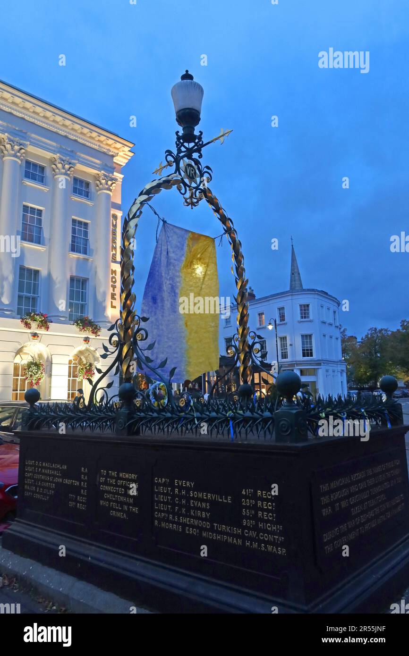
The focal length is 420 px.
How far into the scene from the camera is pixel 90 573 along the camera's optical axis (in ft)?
12.6

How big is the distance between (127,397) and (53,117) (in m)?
23.1

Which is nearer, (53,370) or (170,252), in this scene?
(170,252)

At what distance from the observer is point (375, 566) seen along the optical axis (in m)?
3.39

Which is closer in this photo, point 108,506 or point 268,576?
point 268,576

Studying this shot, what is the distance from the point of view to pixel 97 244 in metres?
24.2

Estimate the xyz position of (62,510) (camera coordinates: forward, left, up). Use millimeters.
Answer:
(4461, 1504, -1935)

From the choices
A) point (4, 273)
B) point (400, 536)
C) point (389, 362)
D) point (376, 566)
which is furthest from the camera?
point (389, 362)

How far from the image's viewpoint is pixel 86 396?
21469mm

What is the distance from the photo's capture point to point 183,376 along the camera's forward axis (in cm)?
541

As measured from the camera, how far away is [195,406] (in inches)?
146

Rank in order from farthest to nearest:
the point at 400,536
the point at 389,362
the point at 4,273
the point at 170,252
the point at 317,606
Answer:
the point at 389,362, the point at 4,273, the point at 170,252, the point at 400,536, the point at 317,606

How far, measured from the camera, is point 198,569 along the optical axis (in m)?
3.26

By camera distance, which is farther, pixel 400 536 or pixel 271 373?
pixel 271 373

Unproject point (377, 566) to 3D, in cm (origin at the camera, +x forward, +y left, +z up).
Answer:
(340, -140, -193)

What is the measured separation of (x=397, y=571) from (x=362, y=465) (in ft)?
2.91

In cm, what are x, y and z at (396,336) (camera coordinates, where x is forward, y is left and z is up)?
(4897, -2234, -102)

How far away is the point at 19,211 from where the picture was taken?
2117 centimetres

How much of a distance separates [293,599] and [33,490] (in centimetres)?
335

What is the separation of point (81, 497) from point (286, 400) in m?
2.50

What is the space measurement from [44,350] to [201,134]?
58.5ft

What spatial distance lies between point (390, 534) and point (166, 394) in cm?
252

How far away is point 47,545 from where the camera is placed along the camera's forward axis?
431cm
